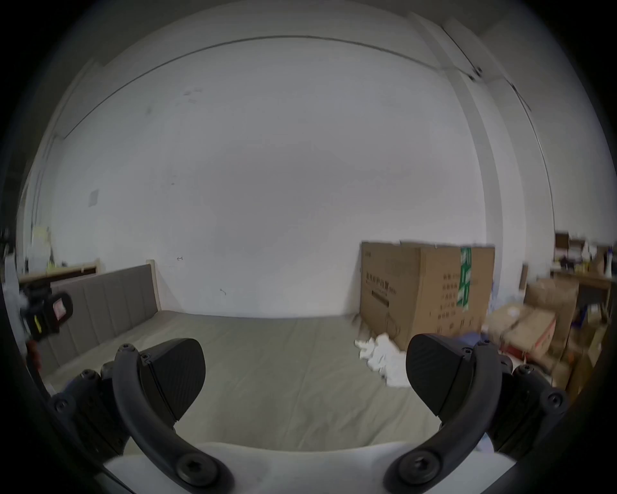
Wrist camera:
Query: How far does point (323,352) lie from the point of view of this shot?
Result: 737 mm
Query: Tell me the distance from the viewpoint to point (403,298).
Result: 661 mm
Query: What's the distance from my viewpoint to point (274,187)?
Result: 1105 mm
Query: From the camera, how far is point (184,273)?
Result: 1086 mm
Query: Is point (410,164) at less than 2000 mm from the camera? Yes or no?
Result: Yes
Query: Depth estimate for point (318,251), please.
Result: 1145 mm
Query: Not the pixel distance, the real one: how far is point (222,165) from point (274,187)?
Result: 410 mm
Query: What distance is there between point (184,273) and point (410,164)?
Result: 1829 mm
